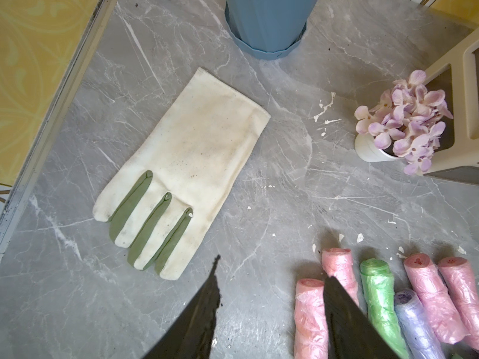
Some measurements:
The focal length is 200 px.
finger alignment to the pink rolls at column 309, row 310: Right: 4.9 centimeters; down: 15.9 centimeters
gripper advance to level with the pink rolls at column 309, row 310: 8.4 centimeters
